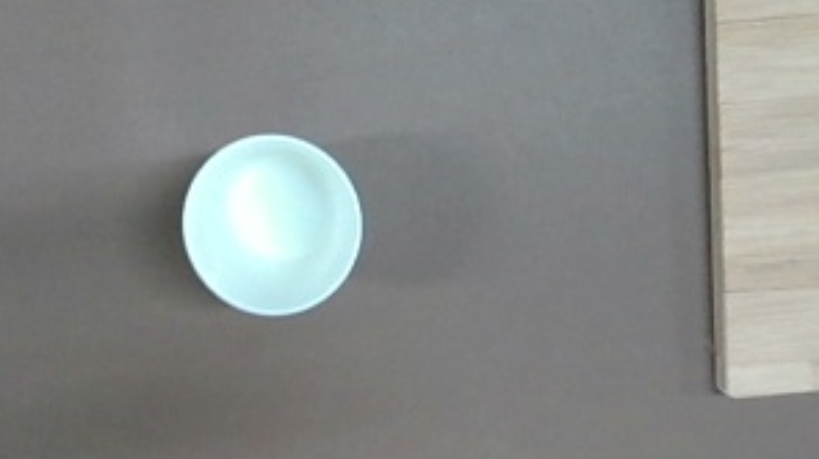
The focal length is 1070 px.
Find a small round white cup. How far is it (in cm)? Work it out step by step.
Pixel: (272, 208)
Opposite edges: (183, 225), (361, 225)
Size in pixels = 361 - 183 = 178 px
Physical size ≈ 7.6 cm
Depth = focal length · physical size / size in pixels = 1070 · 7.6 / 178 = 45.7 cm
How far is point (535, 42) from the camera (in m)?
0.52
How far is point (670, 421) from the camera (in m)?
0.55
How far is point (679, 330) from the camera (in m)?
0.55
